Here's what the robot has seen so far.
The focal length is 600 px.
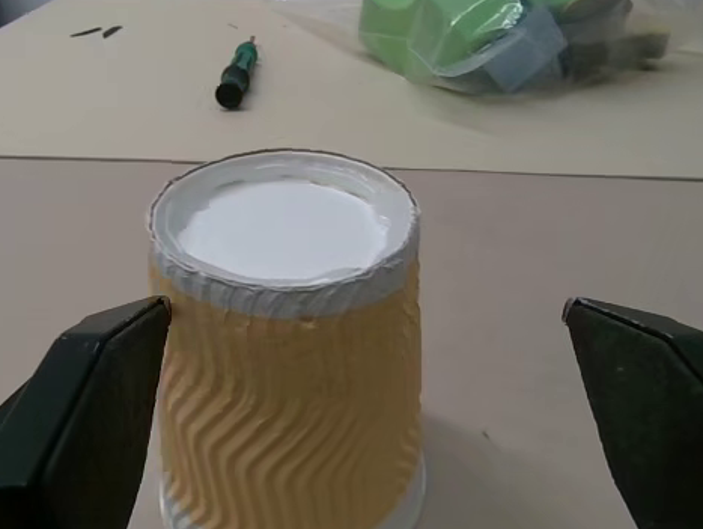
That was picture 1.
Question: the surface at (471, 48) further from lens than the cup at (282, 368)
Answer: yes

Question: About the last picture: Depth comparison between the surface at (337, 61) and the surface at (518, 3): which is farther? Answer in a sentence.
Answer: The surface at (337, 61) is further away.

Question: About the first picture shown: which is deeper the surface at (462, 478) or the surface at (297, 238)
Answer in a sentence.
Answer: The surface at (462, 478) is further.

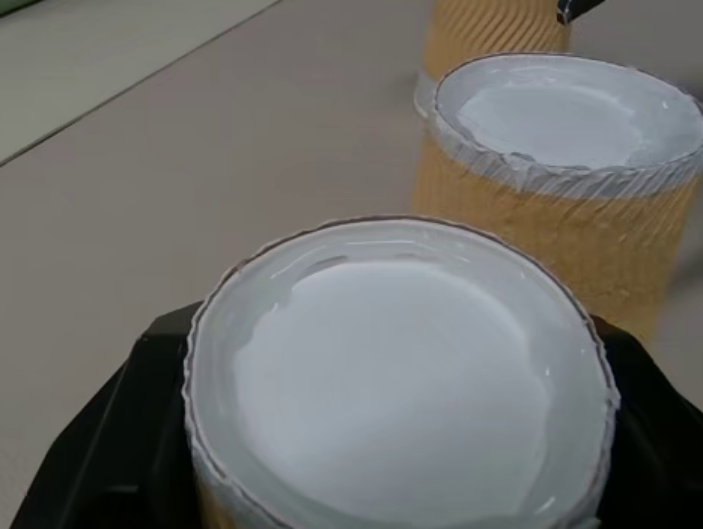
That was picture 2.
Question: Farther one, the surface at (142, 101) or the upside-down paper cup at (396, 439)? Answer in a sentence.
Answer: The surface at (142, 101) is further.

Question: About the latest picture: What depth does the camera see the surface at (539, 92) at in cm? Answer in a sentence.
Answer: It's roughly 13.4 centimeters from the lens.

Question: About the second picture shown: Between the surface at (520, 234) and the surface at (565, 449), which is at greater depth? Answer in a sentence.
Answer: That would be the surface at (520, 234).

